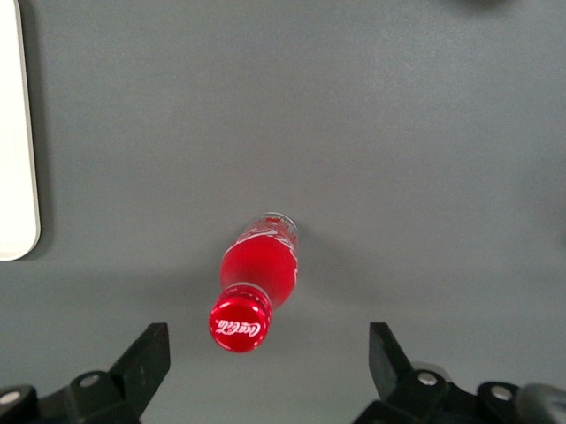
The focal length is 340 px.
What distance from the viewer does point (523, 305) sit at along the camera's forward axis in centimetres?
34.4

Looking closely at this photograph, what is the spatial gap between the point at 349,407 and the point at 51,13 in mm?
486

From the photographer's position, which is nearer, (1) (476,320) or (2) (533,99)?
(2) (533,99)

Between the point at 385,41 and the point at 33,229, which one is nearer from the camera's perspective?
the point at 385,41

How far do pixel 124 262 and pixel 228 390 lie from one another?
0.17 meters

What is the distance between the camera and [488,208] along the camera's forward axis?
33.2 cm

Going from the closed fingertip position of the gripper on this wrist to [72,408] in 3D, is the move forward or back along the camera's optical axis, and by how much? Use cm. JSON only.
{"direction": "back", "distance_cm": 6.8}

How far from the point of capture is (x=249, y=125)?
32.3 centimetres

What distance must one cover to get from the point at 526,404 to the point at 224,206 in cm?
28.2

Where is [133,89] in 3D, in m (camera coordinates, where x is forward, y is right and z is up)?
(0.319, -0.144, 0.116)

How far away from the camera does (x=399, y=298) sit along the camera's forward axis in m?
0.34

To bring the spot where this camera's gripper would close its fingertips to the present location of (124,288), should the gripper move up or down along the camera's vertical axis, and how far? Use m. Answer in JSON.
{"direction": "down", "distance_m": 0.024}

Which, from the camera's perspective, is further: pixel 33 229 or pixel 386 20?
pixel 33 229

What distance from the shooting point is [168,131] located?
324mm

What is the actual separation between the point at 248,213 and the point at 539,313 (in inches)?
12.35

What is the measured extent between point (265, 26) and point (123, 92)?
14.7 centimetres

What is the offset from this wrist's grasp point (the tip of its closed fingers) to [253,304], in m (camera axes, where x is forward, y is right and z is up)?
(0.001, -0.006, 0.011)

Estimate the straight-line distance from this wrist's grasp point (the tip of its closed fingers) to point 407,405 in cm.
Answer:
8.2

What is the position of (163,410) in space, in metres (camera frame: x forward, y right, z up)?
(0.362, -0.133, -0.213)

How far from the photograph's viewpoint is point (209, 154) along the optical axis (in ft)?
1.07

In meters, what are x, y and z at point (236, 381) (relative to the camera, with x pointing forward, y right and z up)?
(0.357, -0.053, -0.178)

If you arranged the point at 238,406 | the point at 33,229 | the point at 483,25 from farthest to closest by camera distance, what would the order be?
the point at 238,406
the point at 33,229
the point at 483,25

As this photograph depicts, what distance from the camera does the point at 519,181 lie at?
0.33m

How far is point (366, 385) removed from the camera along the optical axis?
35.7 cm

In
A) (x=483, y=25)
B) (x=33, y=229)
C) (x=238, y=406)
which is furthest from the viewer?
(x=238, y=406)

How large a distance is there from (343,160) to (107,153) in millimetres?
228

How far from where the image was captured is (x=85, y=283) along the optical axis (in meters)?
0.34
